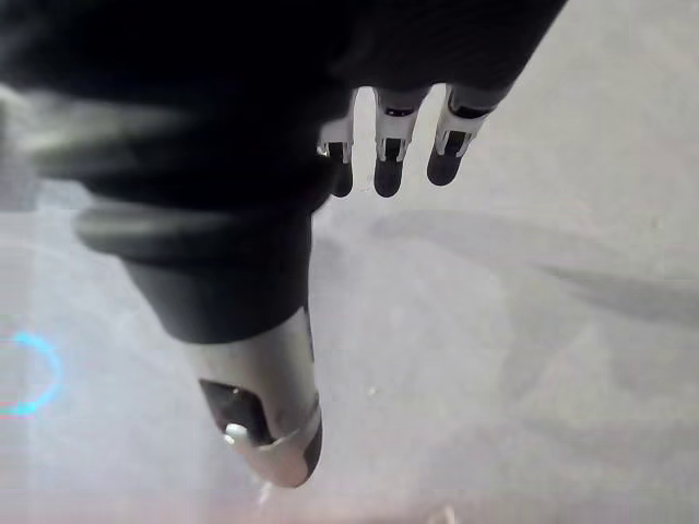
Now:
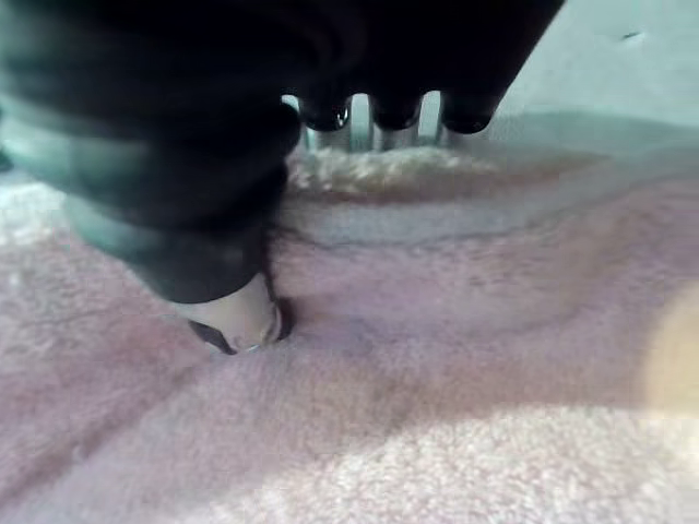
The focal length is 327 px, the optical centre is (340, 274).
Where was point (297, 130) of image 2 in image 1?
on the gripper
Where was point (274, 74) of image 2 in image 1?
on the gripper
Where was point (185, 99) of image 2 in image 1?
on the gripper
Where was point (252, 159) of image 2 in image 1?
on the gripper
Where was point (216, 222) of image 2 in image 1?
on the gripper
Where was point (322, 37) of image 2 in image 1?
on the gripper
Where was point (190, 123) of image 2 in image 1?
on the gripper
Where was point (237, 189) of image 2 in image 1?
on the gripper
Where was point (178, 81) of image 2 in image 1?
on the gripper
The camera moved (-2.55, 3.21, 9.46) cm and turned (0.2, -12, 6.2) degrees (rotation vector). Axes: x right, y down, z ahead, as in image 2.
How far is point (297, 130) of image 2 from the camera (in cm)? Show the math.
Match in image 1: it moves with the camera, so can't triangulate
Depth ≈ 6.7 cm
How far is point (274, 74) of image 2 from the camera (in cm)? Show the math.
Match in image 1: it moves with the camera, so can't triangulate
Depth ≈ 5.0 cm
